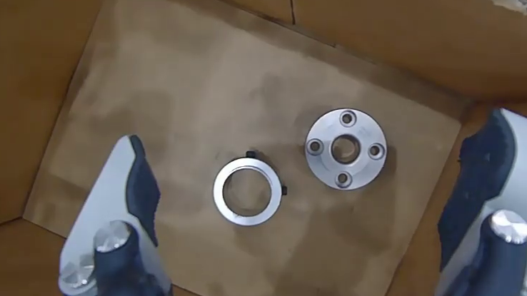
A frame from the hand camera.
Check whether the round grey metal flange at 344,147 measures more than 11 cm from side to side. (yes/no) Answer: No
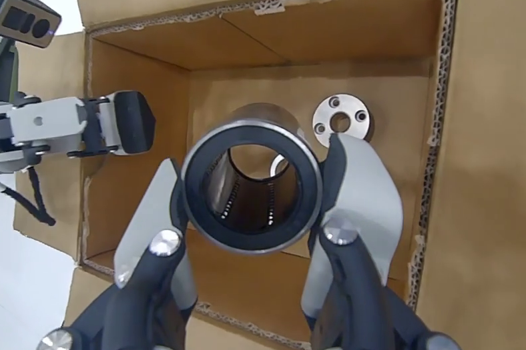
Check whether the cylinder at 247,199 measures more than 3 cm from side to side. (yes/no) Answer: Yes
